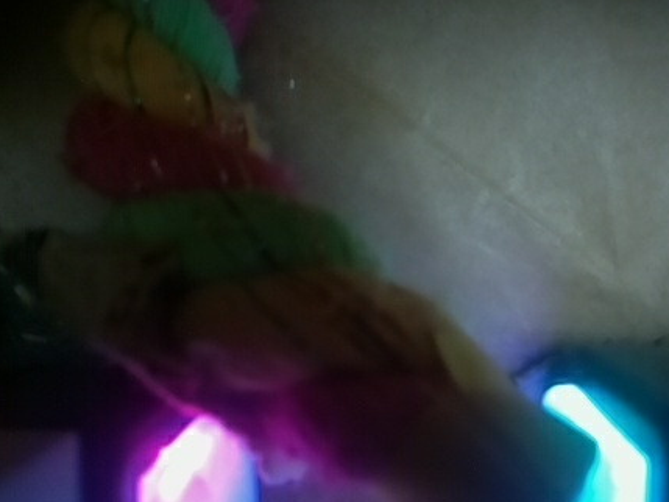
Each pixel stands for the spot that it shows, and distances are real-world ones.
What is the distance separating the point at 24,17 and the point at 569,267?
0.258 feet

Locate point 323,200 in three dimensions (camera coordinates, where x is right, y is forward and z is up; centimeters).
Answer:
(-0.1, 6.3, 0.6)

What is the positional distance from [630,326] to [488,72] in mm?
34

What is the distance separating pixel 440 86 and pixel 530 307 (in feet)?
0.093

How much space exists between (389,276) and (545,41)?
3.4 cm

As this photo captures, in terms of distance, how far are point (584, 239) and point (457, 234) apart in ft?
0.048

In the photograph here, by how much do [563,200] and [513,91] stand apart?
0.014 meters

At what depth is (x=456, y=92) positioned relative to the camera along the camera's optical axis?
0.060 meters

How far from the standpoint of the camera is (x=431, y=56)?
2.36 inches

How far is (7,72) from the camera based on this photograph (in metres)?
0.069

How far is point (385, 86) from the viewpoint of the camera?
0.200 feet

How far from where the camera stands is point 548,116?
0.191 ft

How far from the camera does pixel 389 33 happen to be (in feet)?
0.199

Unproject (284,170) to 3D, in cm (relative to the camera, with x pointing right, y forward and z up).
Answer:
(-0.6, 6.3, 1.0)

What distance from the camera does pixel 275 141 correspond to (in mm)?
64

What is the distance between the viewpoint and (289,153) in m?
0.063

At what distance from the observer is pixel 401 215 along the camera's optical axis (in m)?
0.062

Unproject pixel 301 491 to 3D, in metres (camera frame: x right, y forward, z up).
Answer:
(-0.004, 0.067, -0.031)
